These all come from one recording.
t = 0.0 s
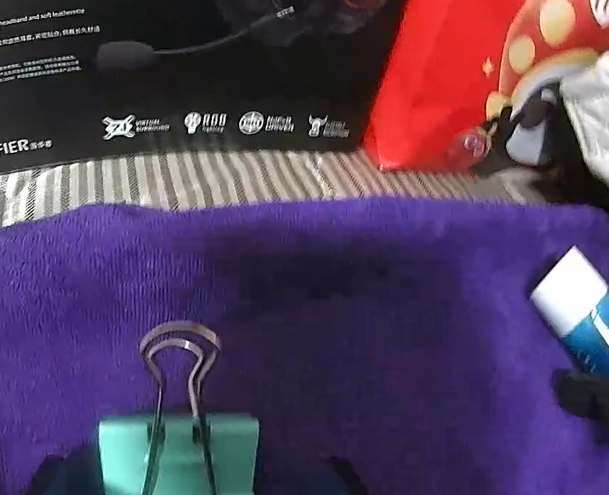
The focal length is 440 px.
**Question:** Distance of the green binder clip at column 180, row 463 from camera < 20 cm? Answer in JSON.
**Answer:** {"result": true}

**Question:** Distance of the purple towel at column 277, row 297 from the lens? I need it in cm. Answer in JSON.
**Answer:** {"result_cm": 14.9}

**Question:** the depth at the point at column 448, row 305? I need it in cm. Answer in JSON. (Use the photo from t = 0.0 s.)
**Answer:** {"result_cm": 17.9}

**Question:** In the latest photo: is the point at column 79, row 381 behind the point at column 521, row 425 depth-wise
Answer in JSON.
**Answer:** {"result": false}

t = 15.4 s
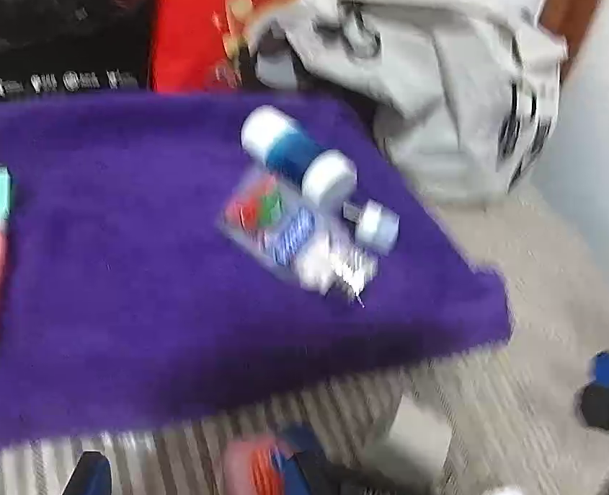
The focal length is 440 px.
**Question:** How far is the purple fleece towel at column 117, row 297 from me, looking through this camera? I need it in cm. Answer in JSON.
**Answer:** {"result_cm": 18.5}

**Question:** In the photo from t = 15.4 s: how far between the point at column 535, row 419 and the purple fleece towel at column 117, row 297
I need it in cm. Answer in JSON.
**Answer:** {"result_cm": 24.4}

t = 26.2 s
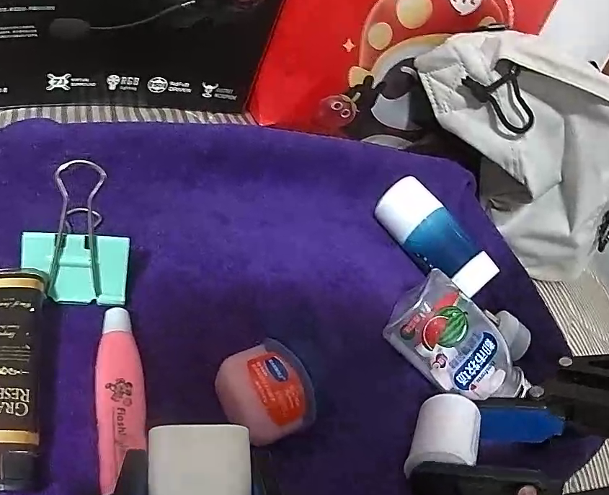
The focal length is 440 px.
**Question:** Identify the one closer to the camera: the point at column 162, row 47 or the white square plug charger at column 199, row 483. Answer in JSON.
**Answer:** {"result": "white square plug charger at column 199, row 483"}

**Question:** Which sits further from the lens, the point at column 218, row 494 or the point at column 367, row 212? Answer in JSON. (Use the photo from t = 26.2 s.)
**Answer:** {"result": "point at column 367, row 212"}

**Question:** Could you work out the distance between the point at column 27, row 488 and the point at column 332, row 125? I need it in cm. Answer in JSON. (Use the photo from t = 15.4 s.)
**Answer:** {"result_cm": 29.9}

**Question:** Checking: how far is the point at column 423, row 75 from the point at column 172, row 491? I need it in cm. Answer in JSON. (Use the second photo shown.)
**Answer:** {"result_cm": 31.4}

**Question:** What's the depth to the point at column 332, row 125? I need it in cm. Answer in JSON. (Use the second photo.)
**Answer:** {"result_cm": 32.7}

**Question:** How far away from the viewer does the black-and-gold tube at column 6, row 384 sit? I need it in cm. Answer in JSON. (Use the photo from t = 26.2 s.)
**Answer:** {"result_cm": 10.8}

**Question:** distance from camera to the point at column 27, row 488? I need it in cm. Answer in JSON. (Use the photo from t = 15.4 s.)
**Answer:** {"result_cm": 11.6}

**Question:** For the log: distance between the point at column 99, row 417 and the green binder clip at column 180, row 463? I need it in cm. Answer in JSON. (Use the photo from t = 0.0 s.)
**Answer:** {"result_cm": 3.2}

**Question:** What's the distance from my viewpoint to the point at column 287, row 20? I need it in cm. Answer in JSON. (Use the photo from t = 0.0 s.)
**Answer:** {"result_cm": 17.8}

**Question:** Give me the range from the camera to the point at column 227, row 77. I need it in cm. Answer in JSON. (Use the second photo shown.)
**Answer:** {"result_cm": 35.0}

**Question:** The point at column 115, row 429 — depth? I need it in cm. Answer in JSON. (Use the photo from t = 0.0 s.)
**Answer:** {"result_cm": 9.3}

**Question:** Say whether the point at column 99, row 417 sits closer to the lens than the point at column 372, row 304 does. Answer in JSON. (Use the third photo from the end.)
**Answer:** {"result": true}

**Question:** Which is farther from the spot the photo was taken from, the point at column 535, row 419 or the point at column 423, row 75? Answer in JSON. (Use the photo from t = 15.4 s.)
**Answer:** {"result": "point at column 423, row 75"}

